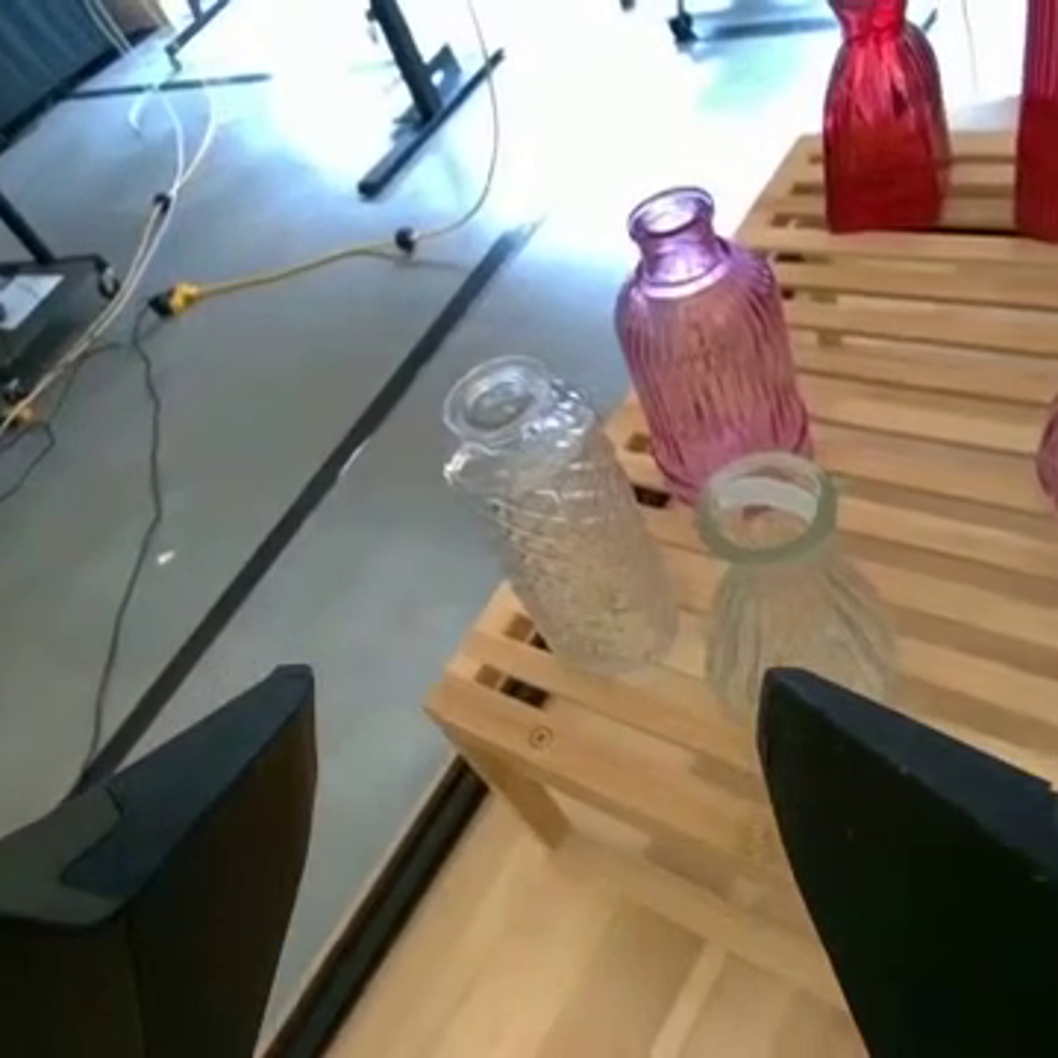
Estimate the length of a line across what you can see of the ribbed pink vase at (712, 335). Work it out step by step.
True size: about 5.8 cm
Opposite edges: (625, 361), (781, 316)
Size in the image = sqrt((781 - 625)^2 + (361 - 316)^2) = 162 px
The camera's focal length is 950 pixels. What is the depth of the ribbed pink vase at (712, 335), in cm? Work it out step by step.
Distance = focal length * true size / size in the image = 950 * 5.8 / 162 = 34.0 cm
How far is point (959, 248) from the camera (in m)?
0.439
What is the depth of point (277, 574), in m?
2.024
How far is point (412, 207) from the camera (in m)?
2.783
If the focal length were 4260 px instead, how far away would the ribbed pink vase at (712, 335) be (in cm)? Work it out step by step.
Distance = focal length * true size / size in the image = 4260 * 5.8 / 162 = 152.5 cm
